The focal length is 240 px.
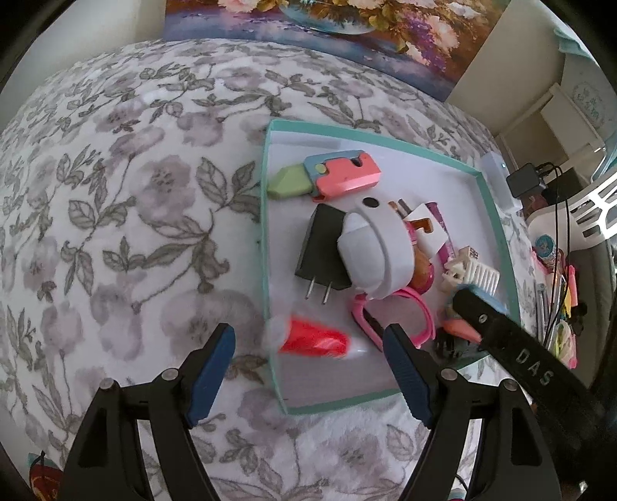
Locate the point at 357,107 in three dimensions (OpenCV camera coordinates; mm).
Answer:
(66, -207, 257)

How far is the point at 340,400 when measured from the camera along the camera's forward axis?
142mm

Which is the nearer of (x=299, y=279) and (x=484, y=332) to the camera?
(x=484, y=332)

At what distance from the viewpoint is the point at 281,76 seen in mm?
244

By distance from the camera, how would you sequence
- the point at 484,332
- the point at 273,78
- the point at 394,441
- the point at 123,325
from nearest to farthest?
the point at 484,332, the point at 123,325, the point at 394,441, the point at 273,78

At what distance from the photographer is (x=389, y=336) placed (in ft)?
0.326

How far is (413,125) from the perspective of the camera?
0.279 m

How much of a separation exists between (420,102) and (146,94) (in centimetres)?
43.4

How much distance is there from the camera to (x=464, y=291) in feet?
0.455

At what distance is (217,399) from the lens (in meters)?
0.139

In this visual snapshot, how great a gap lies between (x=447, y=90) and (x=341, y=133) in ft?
1.173

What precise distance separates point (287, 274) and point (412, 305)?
112mm

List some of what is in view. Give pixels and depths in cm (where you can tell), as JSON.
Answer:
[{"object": "teal box", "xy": [266, 231]}, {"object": "white round case", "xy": [370, 251], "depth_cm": 12.7}, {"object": "black plug adapter", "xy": [320, 247], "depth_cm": 15.7}]

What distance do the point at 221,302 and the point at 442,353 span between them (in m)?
0.184

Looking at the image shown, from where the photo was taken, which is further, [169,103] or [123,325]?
[169,103]

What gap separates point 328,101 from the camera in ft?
0.810

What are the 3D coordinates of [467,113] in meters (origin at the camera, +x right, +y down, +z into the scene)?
(0.401, -0.379, 0.397)

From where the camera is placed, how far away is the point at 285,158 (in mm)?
201
